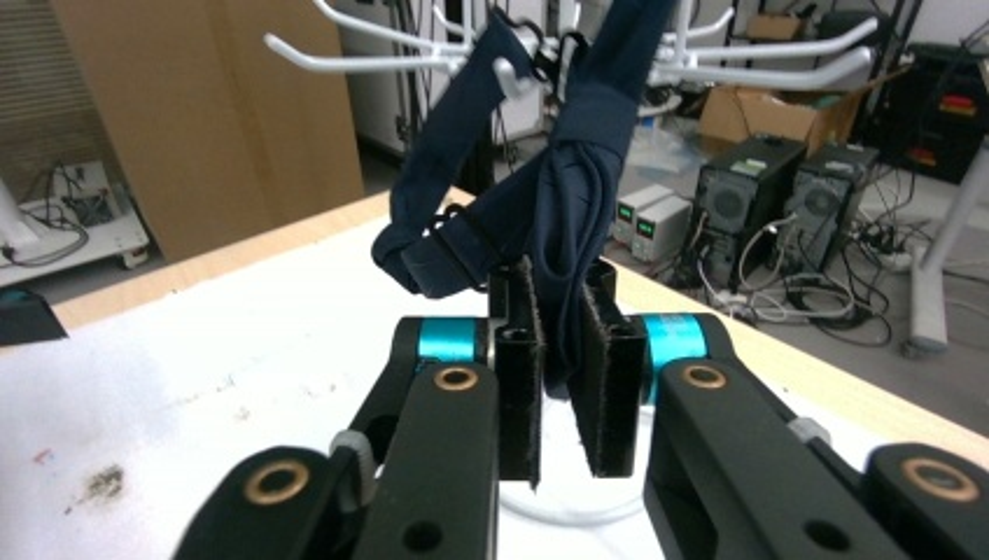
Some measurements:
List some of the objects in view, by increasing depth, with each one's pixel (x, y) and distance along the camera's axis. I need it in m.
black speaker: [745, 187], 1.397 m
black speaker: [829, 187], 1.441 m
brown cardboard panel: [220, 138], 1.648 m
white power supply: [658, 234], 1.661 m
white power supply: [628, 206], 1.717 m
black storage case: [931, 120], 2.178 m
brown cardboard panel: [766, 113], 2.313 m
cardboard box: [731, 115], 2.457 m
brown cardboard panel: [721, 117], 2.498 m
cardboard box: [763, 26], 2.657 m

